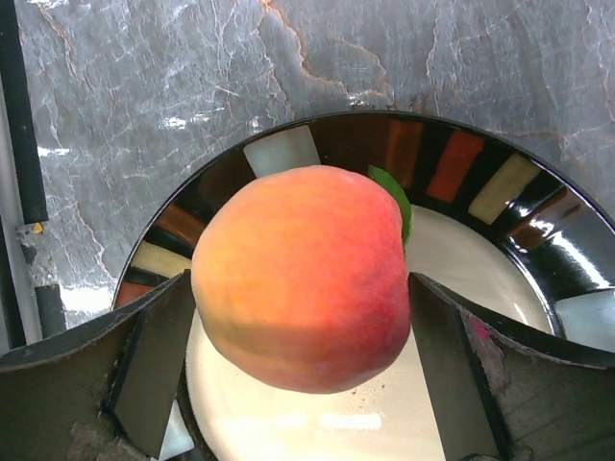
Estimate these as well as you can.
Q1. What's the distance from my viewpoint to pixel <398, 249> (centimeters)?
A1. The camera is 11.1 centimeters from pixel <398, 249>.

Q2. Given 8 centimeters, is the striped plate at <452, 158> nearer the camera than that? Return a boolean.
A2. false

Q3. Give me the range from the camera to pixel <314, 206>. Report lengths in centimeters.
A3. The camera is 10.6 centimeters from pixel <314, 206>.

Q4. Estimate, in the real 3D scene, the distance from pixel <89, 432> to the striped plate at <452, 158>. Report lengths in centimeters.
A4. I get 13.3 centimeters.

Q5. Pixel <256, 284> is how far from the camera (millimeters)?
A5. The camera is 104 millimeters from pixel <256, 284>.

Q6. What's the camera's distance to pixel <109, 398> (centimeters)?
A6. Somewhere near 8.4 centimeters.

